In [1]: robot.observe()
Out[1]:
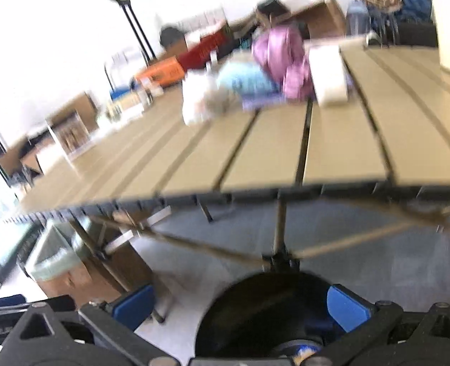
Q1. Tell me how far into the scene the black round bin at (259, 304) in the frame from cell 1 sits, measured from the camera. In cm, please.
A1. About 40.8 cm.

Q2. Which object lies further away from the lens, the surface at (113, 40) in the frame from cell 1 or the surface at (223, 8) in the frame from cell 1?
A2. The surface at (113, 40) in the frame from cell 1.

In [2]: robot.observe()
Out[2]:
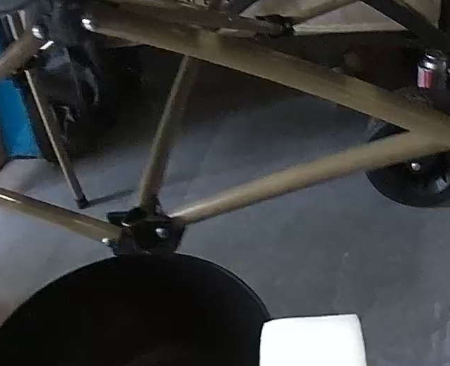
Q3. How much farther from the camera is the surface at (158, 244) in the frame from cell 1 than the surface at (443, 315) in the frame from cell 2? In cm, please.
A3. 38.8 cm.

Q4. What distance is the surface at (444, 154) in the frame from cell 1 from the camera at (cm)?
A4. About 13.6 cm.

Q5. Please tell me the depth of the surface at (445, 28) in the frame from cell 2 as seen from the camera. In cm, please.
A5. About 67.3 cm.

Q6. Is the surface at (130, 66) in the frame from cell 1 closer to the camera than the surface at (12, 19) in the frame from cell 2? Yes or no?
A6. No.

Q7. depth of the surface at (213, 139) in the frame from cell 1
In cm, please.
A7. About 27.2 cm.

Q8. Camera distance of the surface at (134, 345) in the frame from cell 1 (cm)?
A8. About 5.9 cm.

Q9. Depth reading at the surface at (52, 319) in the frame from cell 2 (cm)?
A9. About 37.5 cm.

